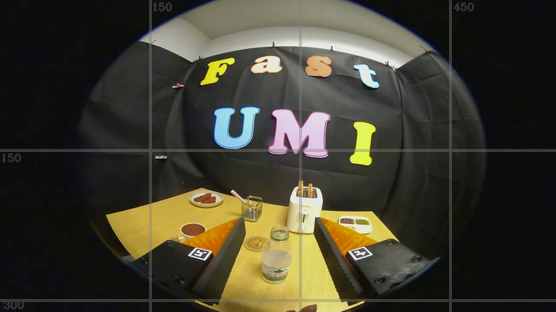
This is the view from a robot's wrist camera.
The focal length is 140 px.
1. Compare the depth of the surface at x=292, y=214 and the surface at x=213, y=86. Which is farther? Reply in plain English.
The surface at x=213, y=86 is farther.
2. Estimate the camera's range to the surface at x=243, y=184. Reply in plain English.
It's about 876 mm away.
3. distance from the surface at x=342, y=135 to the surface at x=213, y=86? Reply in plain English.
It comes to 1032 mm.
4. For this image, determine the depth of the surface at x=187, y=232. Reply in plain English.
The depth is 286 mm.
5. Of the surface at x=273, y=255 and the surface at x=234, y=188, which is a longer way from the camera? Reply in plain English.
The surface at x=234, y=188 sits farther back.
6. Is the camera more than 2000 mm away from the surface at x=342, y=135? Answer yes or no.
no
